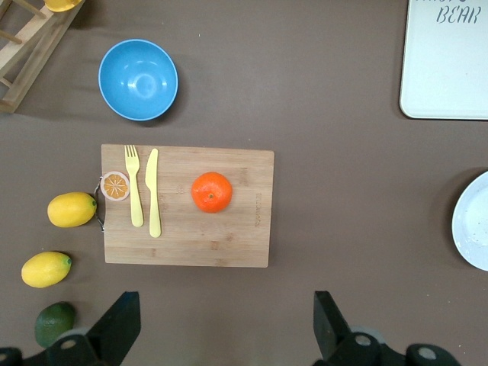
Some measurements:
After setting the jaws for the blue bowl at (138, 75) and then reaching for the orange at (210, 188), is the jaw gap too narrow or too wide? Answer: too wide
With a single light equally far from each, which of the blue bowl at (138, 75) or the orange at (210, 188) would shade a bigger patch of the surface behind it? Answer: the blue bowl
